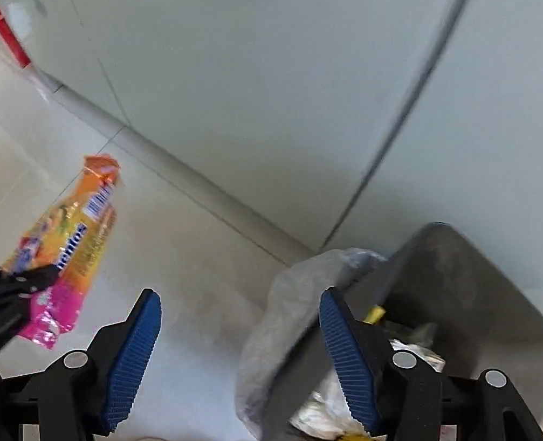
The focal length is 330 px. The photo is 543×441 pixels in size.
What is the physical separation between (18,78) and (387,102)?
0.937 m

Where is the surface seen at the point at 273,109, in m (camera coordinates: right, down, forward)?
(0.003, -0.085, 0.244)

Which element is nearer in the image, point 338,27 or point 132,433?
point 338,27

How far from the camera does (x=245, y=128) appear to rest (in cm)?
29.5

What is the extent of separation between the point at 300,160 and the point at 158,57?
16.4 centimetres

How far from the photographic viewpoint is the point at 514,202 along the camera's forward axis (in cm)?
16.1

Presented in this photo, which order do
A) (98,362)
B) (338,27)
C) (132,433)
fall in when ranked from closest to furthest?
(98,362) < (338,27) < (132,433)

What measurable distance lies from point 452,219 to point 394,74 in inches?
4.53

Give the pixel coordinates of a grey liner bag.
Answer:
[471, 291]

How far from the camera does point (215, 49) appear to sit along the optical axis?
0.722 feet

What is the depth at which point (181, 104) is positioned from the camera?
328 mm

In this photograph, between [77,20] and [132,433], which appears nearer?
[77,20]

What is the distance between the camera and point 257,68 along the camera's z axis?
0.701 feet

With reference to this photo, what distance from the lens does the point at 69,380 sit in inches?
2.15

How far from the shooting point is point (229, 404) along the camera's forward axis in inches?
17.63

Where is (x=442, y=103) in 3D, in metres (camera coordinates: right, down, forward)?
(0.089, -0.059, 0.147)

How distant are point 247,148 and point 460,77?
0.227 meters

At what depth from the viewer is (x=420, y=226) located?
9.59 inches
